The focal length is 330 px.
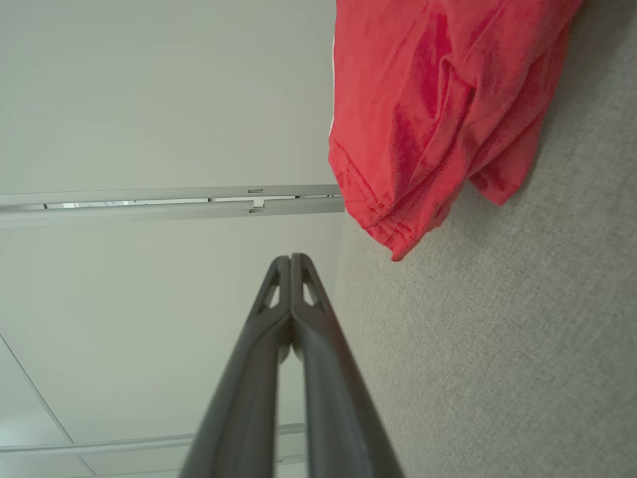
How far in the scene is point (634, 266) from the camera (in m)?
0.126

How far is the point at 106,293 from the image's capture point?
32.62 inches

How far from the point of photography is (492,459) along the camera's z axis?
0.193 metres

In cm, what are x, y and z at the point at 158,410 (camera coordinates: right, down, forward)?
(-57.8, 62.6, 112.5)

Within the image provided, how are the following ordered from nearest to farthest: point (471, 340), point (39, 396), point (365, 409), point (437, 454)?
point (365, 409) → point (471, 340) → point (437, 454) → point (39, 396)

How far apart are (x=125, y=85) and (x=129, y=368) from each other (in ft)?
2.800

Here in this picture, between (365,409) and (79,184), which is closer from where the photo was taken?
(365,409)

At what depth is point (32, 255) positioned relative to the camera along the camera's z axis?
0.733 meters

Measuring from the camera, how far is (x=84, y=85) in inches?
22.83

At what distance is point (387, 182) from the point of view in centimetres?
16.5

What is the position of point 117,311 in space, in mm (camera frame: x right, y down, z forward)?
(-568, 207, 866)

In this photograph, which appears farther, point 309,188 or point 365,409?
point 309,188

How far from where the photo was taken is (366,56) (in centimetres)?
18.9

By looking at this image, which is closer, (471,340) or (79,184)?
(471,340)

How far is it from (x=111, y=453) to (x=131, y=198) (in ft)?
3.789

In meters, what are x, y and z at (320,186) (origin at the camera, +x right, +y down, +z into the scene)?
(0.002, -0.125, 0.787)

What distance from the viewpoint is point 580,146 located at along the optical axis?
0.142 m

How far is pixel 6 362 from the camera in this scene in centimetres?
88.8

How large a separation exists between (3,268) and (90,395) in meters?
0.545

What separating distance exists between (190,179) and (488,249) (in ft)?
2.193

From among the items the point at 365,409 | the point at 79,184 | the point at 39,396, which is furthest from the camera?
the point at 39,396

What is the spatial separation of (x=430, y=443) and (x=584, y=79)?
244mm

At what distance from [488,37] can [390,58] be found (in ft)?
0.199
